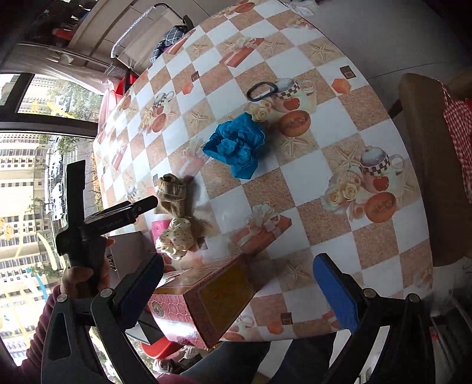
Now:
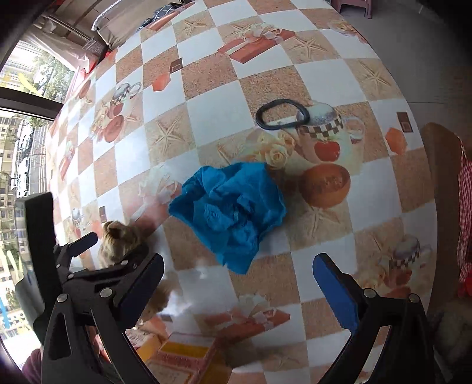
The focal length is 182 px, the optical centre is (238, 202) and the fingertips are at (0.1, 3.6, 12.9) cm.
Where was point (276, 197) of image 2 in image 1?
[257, 128]
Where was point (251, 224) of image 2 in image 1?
[246, 144]
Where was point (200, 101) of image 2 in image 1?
[214, 95]
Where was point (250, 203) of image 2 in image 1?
[243, 134]
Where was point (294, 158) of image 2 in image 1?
[272, 113]
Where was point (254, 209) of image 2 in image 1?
[247, 137]
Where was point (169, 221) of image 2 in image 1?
[204, 168]
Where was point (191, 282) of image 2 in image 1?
[220, 205]
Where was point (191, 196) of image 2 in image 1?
[215, 142]
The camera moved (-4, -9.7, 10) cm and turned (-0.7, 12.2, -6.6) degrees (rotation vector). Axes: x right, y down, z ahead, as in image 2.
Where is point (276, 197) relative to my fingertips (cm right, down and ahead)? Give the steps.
Match in image 1: (257, 128)
Lens distortion: too large to triangulate
Depth: about 12.9 cm
Right of the camera = (x - centre x) * depth / focal length = (276 - 238) * 12.9 / 182 = 2.7 cm
Down from the camera = (y - centre y) * depth / focal length = (197 - 202) * 12.9 / 182 = -0.4 cm
From the fingertips = (right, down, depth) - fingertips = (2.7, -0.4, 12.9) - (0.1, 3.6, 12.9) = (2.6, -4.0, 0.0) cm
Between the fingers? no
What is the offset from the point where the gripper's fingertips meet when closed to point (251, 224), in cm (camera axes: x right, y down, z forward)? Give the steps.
Match in image 1: (246, 144)
Lens distortion: small
With the camera's turn undone = (246, 144) rotated by (0.7, -12.2, 6.6) degrees = (214, 140)
Parallax in y = 140 - 224 = -84 px
Pixels from centre = 140 - 202 = -62 px
Depth = (focal length * move down - pixels from centre * move ahead) / parallax = (182 * (-9.7) - (-62) * 10) / (-84) = (-1765.4 - (-620)) / (-84) = -1145.4 / (-84) = 13.6 cm
Right of the camera = (x - centre x) * depth / focal length = (251 - 238) * 13.6 / 182 = 1.0 cm
Down from the camera = (y - centre y) * depth / focal length = (224 - 202) * 13.6 / 182 = 1.6 cm
From the fingertips = (right, down, depth) - fingertips = (1.0, 1.6, 13.6) - (0.1, 3.6, 12.9) = (0.9, -2.0, 0.7) cm
Between the fingers? maybe
